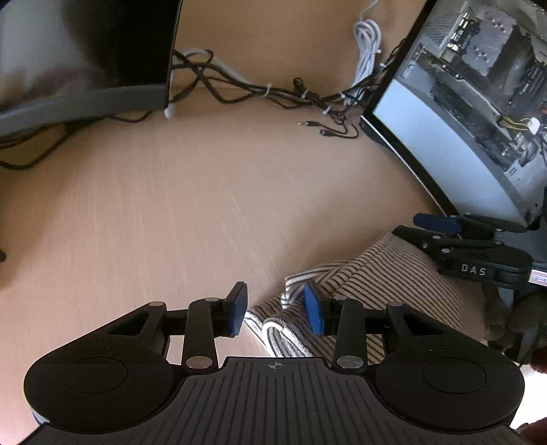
Q: Range to the spot at pixel [88, 379]?
A: It's roughly 4.4 centimeters from the lens.
Q: Range to the open computer case near [479, 103]?
A: It's roughly 23.9 centimeters from the lens.
Q: Range to the spot at pixel [166, 193]?
A: It's roughly 21.1 centimeters from the lens.
Q: Range to the spot at pixel [372, 281]?
A: It's roughly 15.5 centimeters from the lens.
Q: Range to the spot at pixel [413, 167]?
A: It's roughly 35.6 centimeters from the lens.
